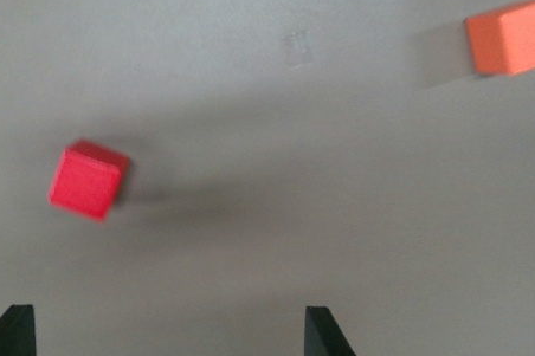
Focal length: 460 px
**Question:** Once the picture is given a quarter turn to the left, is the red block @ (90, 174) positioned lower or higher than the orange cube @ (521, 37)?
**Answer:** lower

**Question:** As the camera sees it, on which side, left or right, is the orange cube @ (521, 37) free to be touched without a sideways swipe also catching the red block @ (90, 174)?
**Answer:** right

